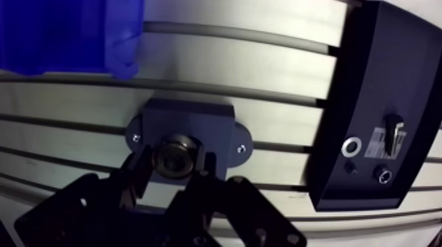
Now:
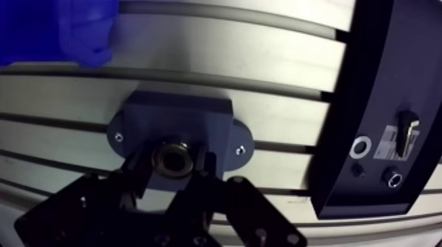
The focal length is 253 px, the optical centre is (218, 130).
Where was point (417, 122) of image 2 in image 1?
[402, 124]
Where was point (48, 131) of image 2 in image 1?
[71, 134]
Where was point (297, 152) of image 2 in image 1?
[295, 152]
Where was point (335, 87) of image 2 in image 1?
[328, 95]
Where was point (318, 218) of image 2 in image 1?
[316, 211]
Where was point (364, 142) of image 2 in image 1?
[355, 142]
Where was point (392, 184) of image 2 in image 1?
[383, 180]
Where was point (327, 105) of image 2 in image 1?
[321, 110]
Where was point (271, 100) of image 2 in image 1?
[272, 107]
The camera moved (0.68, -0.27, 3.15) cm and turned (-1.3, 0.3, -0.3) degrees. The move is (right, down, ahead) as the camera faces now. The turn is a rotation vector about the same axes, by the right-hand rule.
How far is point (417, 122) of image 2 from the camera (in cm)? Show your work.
Same point in image 1: (402, 124)
Lens distortion: too large to triangulate
Depth by eye ≈ 16.8 cm
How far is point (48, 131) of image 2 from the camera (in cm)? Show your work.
Same point in image 1: (71, 134)
Lens distortion: too large to triangulate
Depth by eye ≈ 20.1 cm
